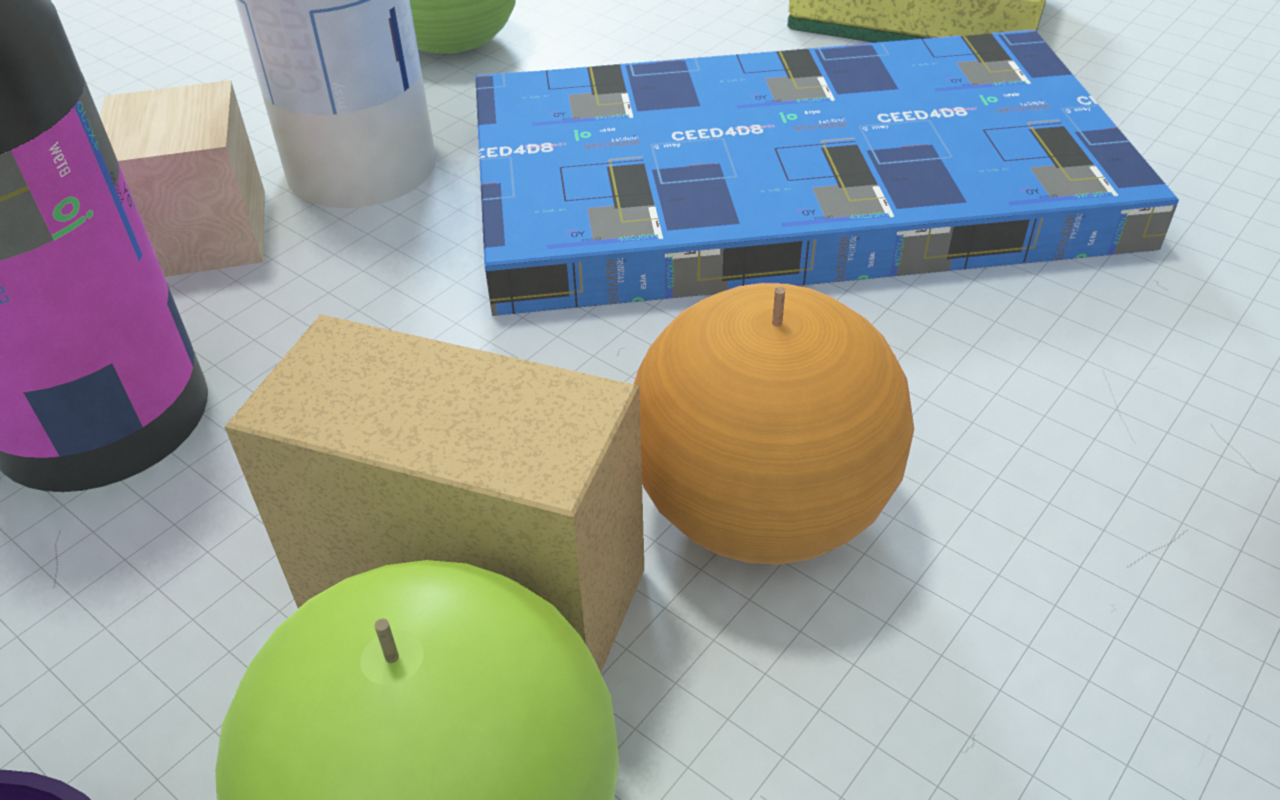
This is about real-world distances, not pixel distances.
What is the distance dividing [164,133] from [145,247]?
0.085 metres

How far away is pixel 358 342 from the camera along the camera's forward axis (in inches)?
10.31

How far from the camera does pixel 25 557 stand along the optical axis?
30.7cm

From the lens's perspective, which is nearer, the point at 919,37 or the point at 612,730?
the point at 612,730

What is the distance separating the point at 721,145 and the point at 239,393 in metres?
0.191

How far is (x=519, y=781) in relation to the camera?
0.192 meters

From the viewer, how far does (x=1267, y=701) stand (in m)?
0.267

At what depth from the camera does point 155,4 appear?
55.8 cm

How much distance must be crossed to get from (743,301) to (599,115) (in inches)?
7.02

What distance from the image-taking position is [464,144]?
0.457 metres

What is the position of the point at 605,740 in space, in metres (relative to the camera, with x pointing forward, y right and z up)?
(0.212, -0.007, -0.065)

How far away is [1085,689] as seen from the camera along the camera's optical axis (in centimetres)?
27.1

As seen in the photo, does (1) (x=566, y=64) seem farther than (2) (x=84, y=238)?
Yes

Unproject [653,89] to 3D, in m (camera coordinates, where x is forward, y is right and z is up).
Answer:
(0.440, 0.005, 0.123)

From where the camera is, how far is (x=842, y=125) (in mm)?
418

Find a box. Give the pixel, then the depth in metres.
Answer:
(447,469), 0.232 metres

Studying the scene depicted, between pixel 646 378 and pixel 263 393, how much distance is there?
9.1cm

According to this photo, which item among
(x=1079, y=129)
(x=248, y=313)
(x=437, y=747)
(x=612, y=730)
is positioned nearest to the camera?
(x=437, y=747)
